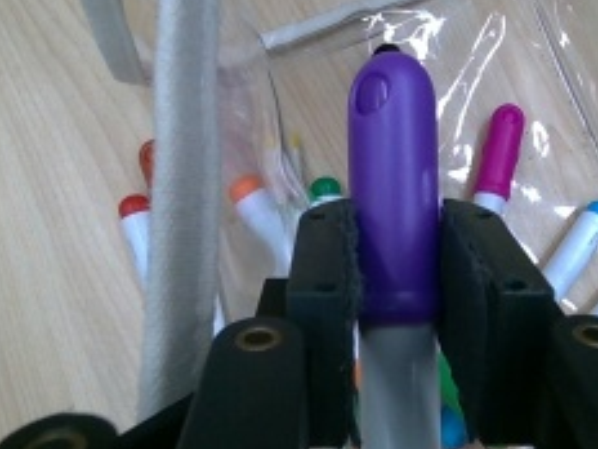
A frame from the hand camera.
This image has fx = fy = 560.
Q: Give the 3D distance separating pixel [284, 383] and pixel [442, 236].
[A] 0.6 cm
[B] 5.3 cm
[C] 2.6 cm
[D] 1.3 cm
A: B
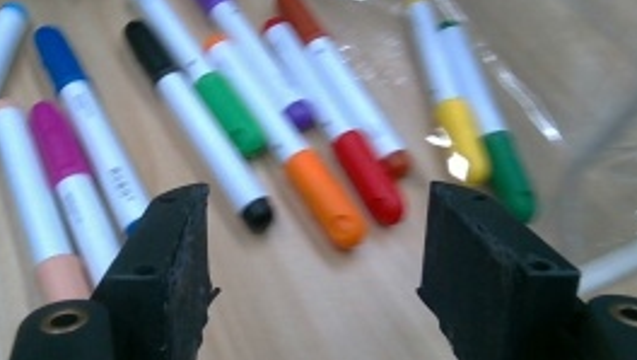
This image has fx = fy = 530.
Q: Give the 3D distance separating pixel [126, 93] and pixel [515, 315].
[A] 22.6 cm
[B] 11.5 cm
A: A
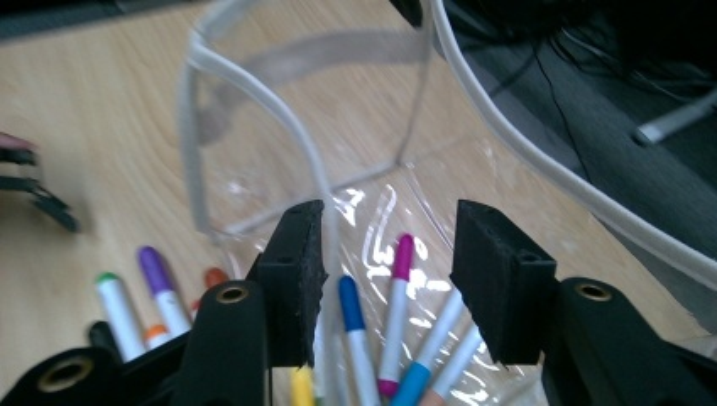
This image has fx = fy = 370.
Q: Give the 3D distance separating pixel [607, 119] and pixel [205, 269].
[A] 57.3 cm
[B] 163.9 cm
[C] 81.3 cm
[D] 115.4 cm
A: B
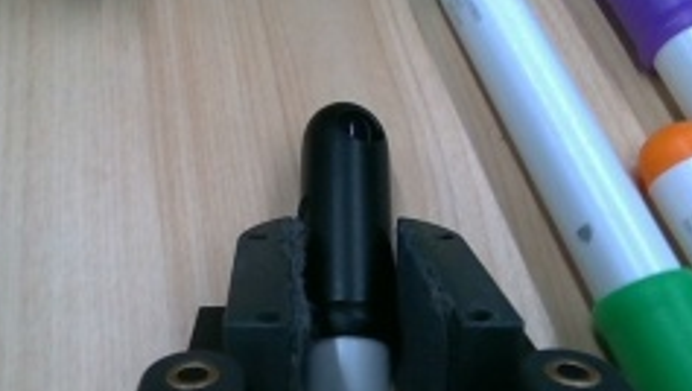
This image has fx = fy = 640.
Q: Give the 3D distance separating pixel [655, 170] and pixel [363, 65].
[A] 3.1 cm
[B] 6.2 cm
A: B
